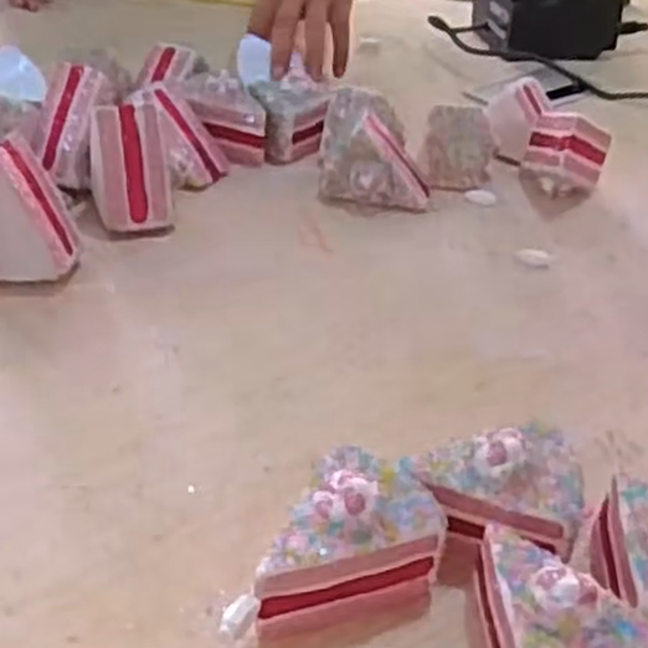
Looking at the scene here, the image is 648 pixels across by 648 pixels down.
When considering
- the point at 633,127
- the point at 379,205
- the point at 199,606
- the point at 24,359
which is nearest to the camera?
the point at 199,606

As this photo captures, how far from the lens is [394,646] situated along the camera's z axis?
410mm

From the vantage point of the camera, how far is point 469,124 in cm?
77.0

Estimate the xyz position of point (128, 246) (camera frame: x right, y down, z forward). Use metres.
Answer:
(-0.139, -0.055, 0.674)

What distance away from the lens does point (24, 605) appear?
0.408 metres

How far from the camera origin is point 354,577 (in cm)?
39.4

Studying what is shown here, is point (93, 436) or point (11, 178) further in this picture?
point (11, 178)

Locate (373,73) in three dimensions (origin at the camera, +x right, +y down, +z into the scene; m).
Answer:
(0.055, -0.279, 1.059)

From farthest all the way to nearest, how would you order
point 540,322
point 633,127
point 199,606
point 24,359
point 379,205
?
point 633,127 → point 379,205 → point 540,322 → point 24,359 → point 199,606

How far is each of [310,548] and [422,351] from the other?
227 millimetres

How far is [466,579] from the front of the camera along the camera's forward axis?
16.80 inches

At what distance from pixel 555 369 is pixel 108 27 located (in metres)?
0.717

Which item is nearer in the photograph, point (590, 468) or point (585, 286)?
point (590, 468)

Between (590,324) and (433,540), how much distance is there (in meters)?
0.282

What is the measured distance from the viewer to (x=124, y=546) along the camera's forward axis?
440 millimetres

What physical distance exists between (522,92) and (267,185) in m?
0.239

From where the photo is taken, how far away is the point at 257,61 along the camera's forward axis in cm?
83.3

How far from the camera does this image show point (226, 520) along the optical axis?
1.511 feet

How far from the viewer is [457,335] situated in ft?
1.985

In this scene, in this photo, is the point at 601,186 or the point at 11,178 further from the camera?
the point at 601,186

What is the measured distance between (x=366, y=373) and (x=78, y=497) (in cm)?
18.9

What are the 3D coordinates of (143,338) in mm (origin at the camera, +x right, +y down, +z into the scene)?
(-110, 9, 576)

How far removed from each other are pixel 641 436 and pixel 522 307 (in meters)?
0.135
